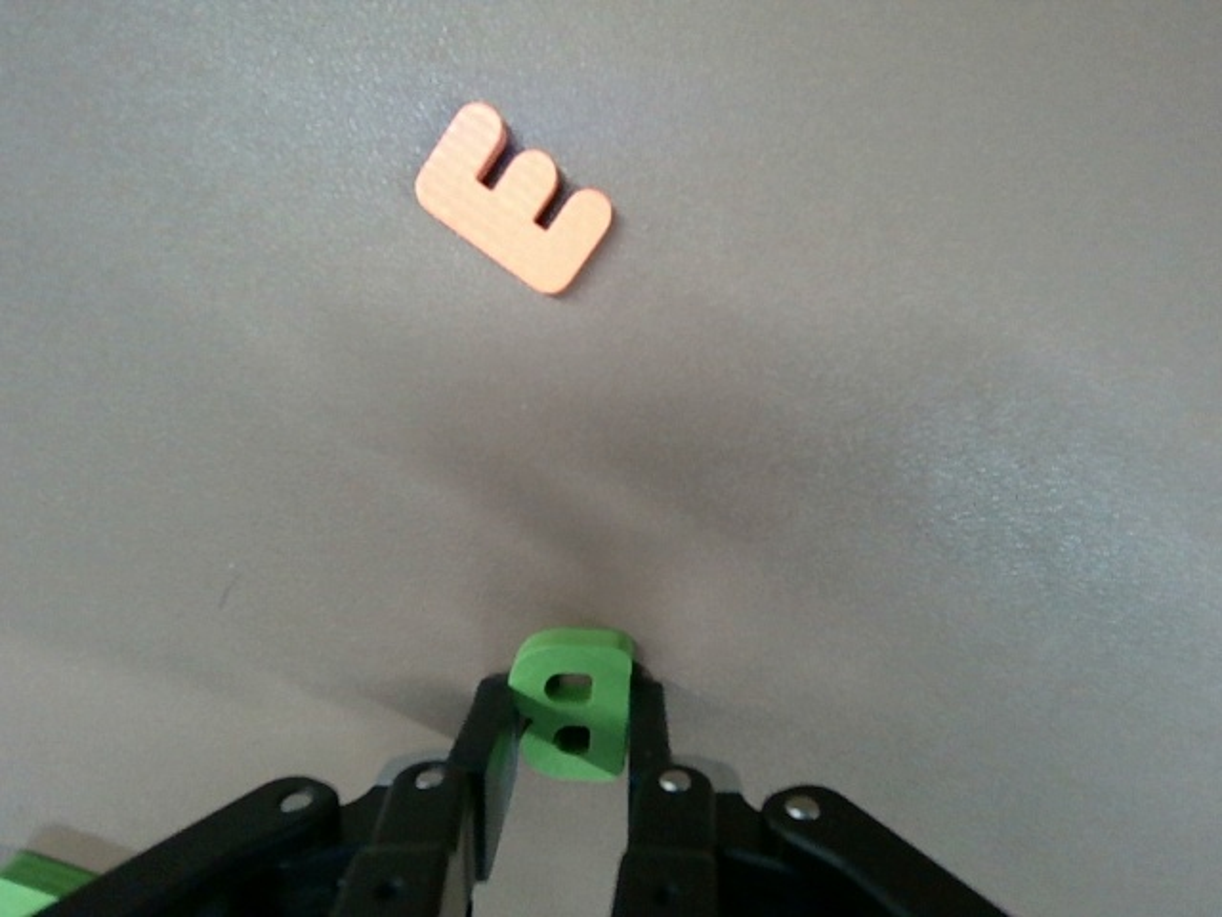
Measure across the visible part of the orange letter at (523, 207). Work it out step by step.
Real size ≈ 3.2 cm
Edge pixels: (438, 143), (589, 257)
Size in pixels = √((589 − 438)² + (257 − 143)²) = 189 px
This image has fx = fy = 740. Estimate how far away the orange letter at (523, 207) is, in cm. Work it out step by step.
Depth = focal length × real size ÷ size in pixels = 740 × 3.2 ÷ 189 = 12.5 cm
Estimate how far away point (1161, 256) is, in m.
0.139
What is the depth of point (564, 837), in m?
0.169
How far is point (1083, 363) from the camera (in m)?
0.144
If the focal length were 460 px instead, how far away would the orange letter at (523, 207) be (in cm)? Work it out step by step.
Depth = focal length × real size ÷ size in pixels = 460 × 3.2 ÷ 189 = 7.8 cm
